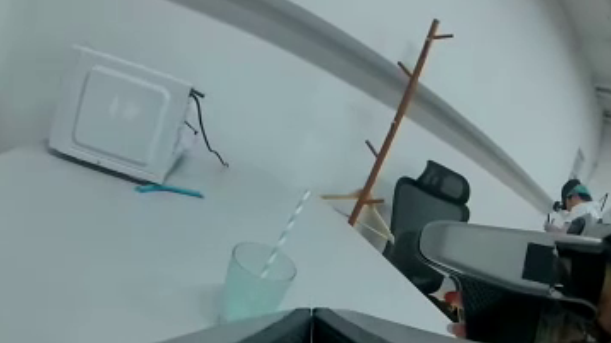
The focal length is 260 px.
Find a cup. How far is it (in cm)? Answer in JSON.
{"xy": [250, 294], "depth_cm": 25.9}
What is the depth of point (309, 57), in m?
1.146
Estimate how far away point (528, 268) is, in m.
0.102
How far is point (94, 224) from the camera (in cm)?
34.0
